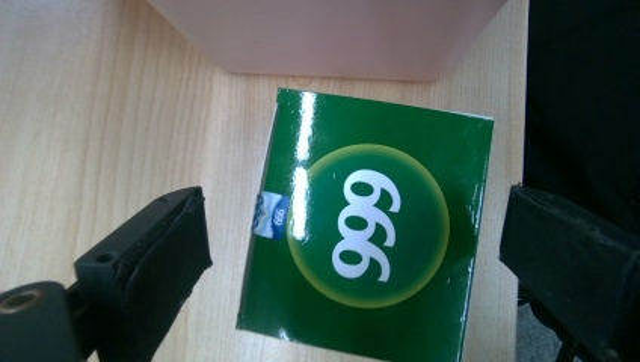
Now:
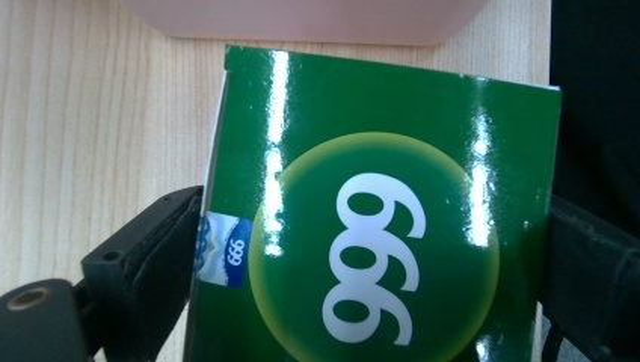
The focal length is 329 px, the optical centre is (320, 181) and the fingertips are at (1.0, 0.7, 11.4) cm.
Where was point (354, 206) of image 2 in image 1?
[355, 190]
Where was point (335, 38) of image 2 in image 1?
[353, 75]
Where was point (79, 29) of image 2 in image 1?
[162, 66]
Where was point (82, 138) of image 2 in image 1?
[159, 146]
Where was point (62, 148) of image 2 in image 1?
[145, 153]
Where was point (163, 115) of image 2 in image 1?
[220, 130]
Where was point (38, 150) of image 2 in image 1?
[127, 154]
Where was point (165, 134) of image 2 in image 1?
[220, 145]
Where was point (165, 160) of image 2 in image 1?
[219, 164]
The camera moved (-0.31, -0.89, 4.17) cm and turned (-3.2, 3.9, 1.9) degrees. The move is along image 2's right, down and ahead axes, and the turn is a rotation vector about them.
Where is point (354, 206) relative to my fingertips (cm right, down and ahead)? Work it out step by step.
In image 1: (355, 190)
Lens distortion: small
With the camera's turn undone = (355, 190) rotated by (3.2, -3.9, -1.9) degrees = (332, 171)
Shift in y = 171 - 206 = -35 px
Pixels from centre = 171 - 181 = -10 px
Depth = (focal length * move down - pixels from centre * move ahead) / shift = (329 * (-0.89) - (-10) * 4.17) / (-35) = (-292.81 - (-41.7)) / (-35) = -251.11 / (-35) = 7.2 cm
Right of the camera = (x - centre x) * depth / focal length = (354 - 320) * 7.2 / 329 = 0.7 cm
Down from the camera = (y - centre y) * depth / focal length = (206 - 181) * 7.2 / 329 = 0.5 cm
Offset = (right, down, depth) - fingertips = (0.7, 0.5, 7.2) - (1.0, 0.7, 11.4) = (-0.3, -0.2, -4.2) cm
Between the fingers? maybe
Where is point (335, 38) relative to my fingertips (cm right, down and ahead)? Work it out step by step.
In image 1: (353, 75)
Lens distortion: small
With the camera's turn undone = (353, 75) rotated by (3.2, -3.9, -1.9) degrees = (327, 54)
Shift in y = 54 - 38 = 16 px
Pixels from centre = 54 - 181 = -127 px
Depth = (focal length * move down - pixels from centre * move ahead) / shift = (329 * (-0.89) - (-127) * 4.17) / 16 = (-292.81 - (-529.59)) / 16 = 236.78 / 16 = 14.8 cm
Right of the camera = (x - centre x) * depth / focal length = (335 - 320) * 14.8 / 329 = 0.7 cm
Down from the camera = (y - centre y) * depth / focal length = (38 - 181) * 14.8 / 329 = -6.4 cm
Offset = (right, down, depth) - fingertips = (0.7, -6.4, 14.8) - (1.0, 0.7, 11.4) = (-0.3, -7.1, 3.4) cm
Between the fingers? no
